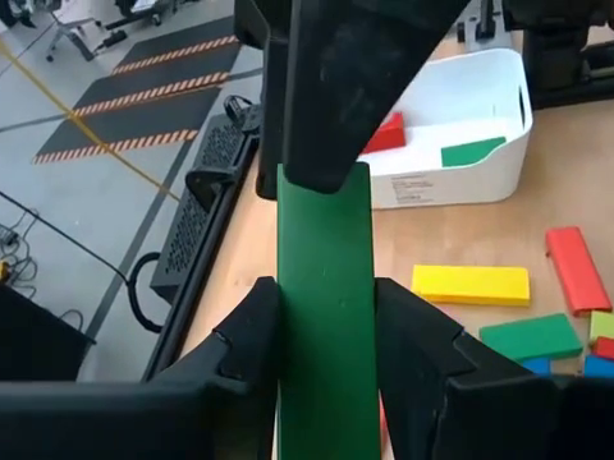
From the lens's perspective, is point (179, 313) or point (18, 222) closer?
point (179, 313)

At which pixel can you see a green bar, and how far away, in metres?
[325,267], 0.100 metres

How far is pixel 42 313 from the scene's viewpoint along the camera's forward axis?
4.654 feet

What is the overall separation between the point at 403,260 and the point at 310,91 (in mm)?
340

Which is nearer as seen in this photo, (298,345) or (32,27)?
(298,345)

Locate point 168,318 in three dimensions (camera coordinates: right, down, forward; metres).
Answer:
(-0.149, 0.095, 0.432)

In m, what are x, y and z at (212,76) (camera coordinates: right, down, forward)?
(-0.618, -1.008, 2.679)

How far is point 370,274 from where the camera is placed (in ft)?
0.33

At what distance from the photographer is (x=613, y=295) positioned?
0.33 metres

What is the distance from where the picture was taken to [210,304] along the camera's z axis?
447 millimetres

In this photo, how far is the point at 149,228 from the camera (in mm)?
1960

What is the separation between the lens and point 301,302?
9.7 cm

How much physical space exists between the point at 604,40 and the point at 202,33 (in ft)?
10.58

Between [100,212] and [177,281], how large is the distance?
5.174ft

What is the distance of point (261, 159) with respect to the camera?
0.13 meters

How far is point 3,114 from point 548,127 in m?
4.67

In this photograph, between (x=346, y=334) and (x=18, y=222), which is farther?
(x=18, y=222)

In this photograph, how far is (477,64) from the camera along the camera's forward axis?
1.464 ft
